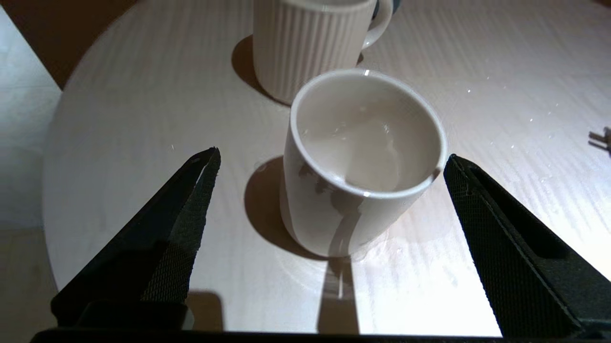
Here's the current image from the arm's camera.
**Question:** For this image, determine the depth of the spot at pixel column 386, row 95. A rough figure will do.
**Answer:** 18 cm from the camera.

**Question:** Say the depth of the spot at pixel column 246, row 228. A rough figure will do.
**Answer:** It's roughly 22 cm from the lens.

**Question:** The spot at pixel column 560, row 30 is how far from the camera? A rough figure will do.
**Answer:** Its depth is about 46 cm.

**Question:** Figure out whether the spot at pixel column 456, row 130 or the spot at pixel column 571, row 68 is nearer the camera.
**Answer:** Going with the spot at pixel column 456, row 130.

